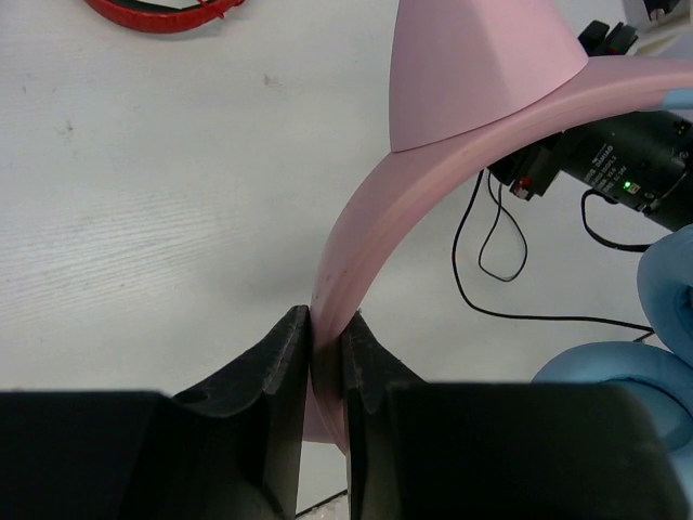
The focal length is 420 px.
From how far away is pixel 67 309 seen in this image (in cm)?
36.1

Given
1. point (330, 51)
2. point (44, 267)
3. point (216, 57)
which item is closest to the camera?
point (44, 267)

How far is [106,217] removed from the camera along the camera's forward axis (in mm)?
376

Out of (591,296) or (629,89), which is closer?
(629,89)

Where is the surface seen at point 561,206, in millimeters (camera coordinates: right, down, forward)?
(311, -86, 597)

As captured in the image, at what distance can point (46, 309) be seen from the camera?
0.35 m

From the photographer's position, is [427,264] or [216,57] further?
[427,264]

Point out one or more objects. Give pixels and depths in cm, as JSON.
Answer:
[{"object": "blue cup", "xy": [623, 374], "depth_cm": 18.0}, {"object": "pink headband", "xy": [357, 228], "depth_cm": 10.6}]

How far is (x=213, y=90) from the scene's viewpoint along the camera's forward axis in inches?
16.45

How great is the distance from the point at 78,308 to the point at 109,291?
0.092ft

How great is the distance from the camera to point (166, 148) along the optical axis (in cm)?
39.8

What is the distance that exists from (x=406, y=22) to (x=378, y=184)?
0.04m

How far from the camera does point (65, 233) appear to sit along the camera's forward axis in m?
0.36

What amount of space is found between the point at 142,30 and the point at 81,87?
7.6cm

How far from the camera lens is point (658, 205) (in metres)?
0.25

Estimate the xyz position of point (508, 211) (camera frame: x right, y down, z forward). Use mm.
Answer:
(220, -73, 558)

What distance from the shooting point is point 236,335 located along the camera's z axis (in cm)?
41.5

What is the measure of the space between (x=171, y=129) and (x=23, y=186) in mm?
133
